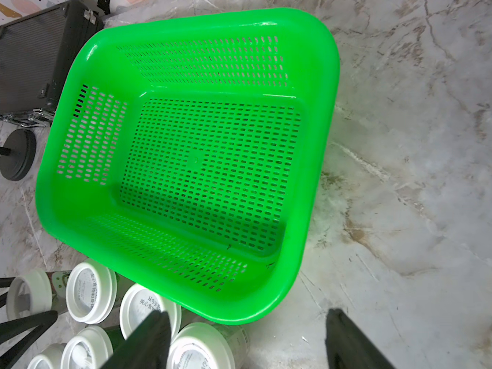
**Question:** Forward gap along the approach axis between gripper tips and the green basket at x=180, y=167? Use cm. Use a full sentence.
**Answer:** The forward offset of the green basket at x=180, y=167 from the gripper's fingertips along the approach axis is 26.9 cm.

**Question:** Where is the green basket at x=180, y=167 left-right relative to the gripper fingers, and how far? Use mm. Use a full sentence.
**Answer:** The off-center distance of the green basket at x=180, y=167 from the gripper centerline is 101 mm left.

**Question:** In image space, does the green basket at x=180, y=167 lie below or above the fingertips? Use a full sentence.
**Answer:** The green basket at x=180, y=167 appears above the fingertips in the photo.

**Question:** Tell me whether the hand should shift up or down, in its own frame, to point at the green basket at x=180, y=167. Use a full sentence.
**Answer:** For pointing at the green basket at x=180, y=167, the required vertical shift in the end effector's frame is down.

